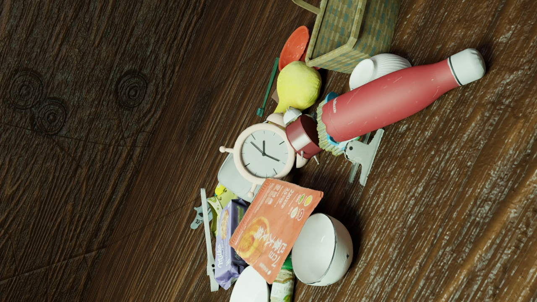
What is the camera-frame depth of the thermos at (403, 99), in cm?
57.6
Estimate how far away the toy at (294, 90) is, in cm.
89.1
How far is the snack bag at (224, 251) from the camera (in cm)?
93.9
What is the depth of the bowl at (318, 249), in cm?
62.1
